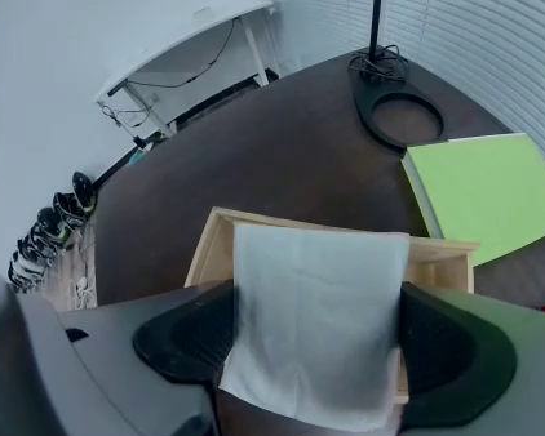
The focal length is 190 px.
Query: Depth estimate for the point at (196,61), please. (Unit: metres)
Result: Around 1.215 m.
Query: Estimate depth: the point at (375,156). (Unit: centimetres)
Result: Roughly 24.1 cm.
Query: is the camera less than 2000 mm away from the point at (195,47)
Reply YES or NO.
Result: YES.
